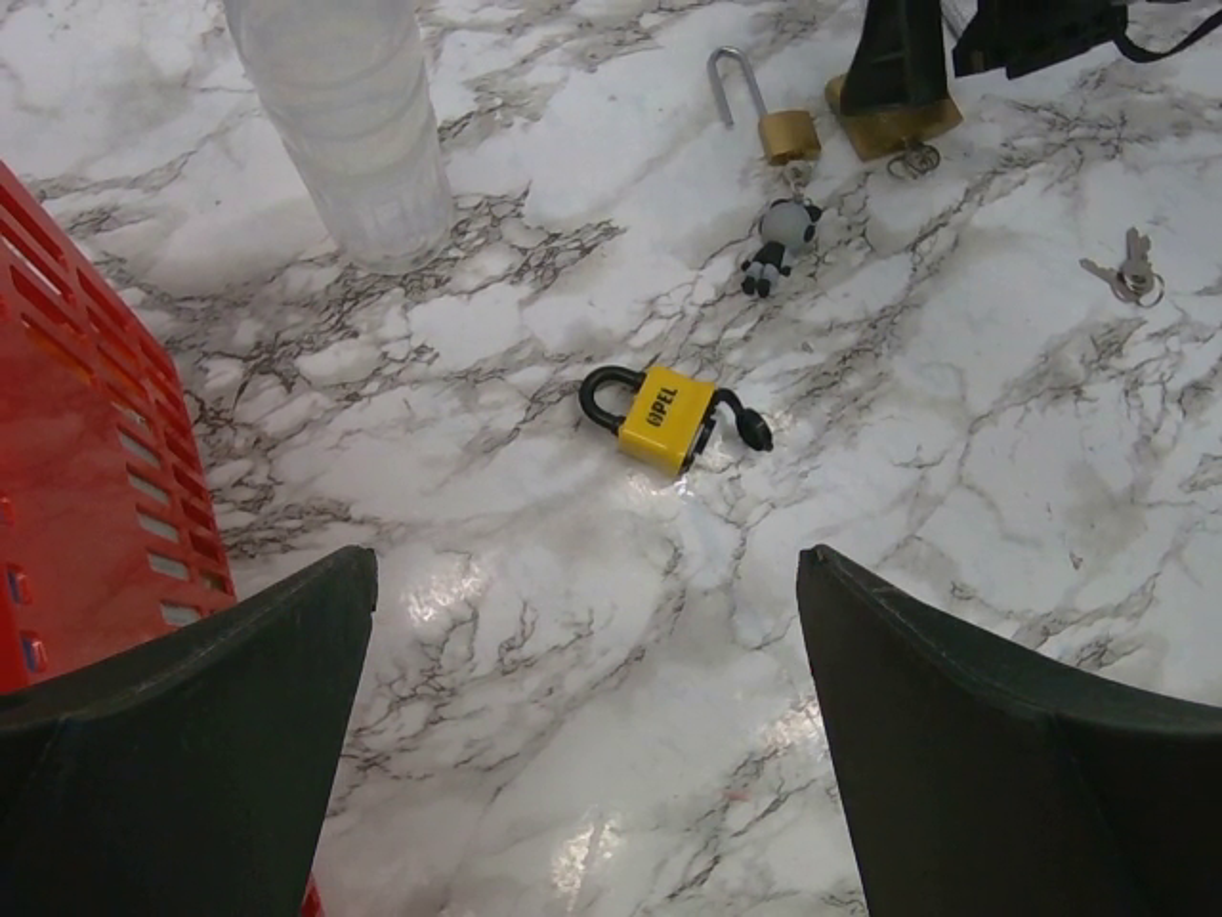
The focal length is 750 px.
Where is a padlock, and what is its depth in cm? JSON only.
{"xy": [663, 430], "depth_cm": 35.7}
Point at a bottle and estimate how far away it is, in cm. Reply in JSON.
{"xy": [333, 65], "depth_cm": 25.0}
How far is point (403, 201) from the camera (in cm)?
33.5
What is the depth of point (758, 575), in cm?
37.7
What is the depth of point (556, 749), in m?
0.349
